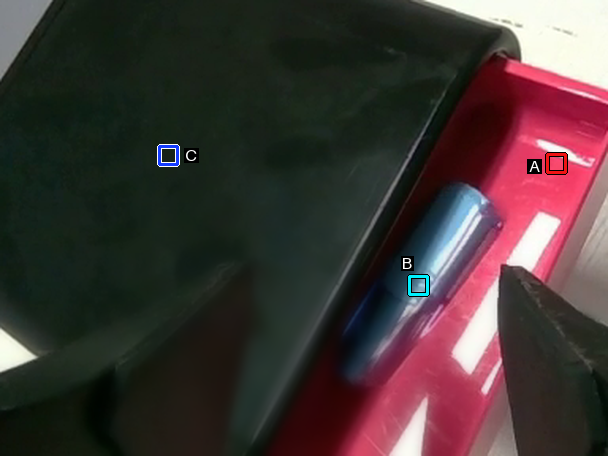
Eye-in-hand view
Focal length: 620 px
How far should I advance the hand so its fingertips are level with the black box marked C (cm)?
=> 7.4 cm
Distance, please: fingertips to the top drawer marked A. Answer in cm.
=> 11.3 cm
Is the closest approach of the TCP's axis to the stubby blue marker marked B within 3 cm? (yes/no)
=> no
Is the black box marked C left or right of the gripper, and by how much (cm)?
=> 7.6 cm to the left
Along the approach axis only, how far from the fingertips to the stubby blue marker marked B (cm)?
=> 4.0 cm
